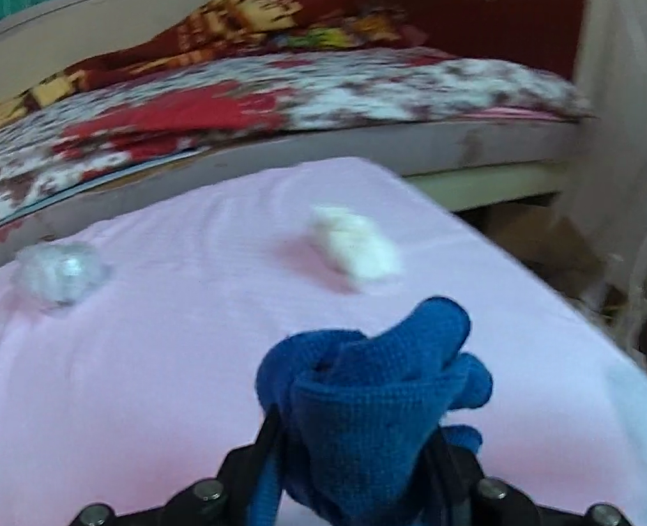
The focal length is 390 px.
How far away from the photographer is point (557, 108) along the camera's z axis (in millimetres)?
732

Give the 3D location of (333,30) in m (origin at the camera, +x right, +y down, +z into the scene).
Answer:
(0.021, -0.795, 1.159)

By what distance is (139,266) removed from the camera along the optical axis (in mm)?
335

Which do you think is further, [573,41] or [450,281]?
[573,41]

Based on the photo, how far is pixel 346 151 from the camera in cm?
56.8

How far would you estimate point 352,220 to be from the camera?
1.009ft

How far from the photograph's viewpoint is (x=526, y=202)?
935mm

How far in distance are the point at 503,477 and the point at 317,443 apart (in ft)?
0.480

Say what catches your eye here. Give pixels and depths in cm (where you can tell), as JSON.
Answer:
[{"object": "blue cloth", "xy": [380, 412], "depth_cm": 7.8}, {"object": "pink-covered table", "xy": [105, 393], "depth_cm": 22.3}, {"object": "white crumpled tissue", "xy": [357, 248], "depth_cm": 29.5}, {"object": "clear plastic wad", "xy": [57, 271]}]

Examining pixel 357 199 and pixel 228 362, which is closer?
pixel 228 362

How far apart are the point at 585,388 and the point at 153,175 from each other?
50.6 centimetres

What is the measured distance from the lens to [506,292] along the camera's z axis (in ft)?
0.948

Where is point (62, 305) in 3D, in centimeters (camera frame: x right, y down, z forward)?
(-23.7, 3.0, 29.5)

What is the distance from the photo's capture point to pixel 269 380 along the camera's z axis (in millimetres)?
120

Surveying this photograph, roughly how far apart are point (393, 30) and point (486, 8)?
372mm

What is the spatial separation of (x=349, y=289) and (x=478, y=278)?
10.7 cm

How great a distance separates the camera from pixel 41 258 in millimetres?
270

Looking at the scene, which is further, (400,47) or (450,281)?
(400,47)
